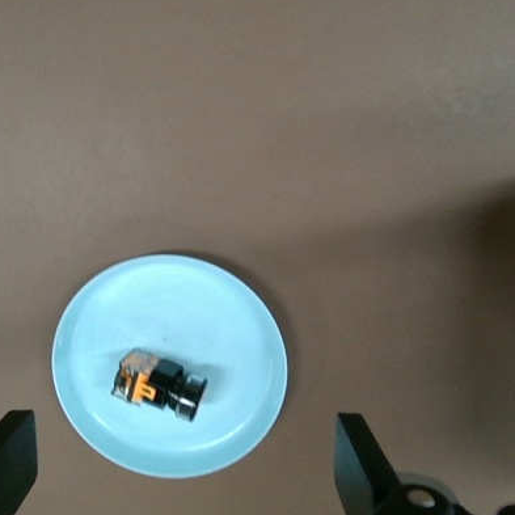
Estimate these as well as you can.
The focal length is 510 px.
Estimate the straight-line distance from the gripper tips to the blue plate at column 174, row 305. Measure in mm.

237

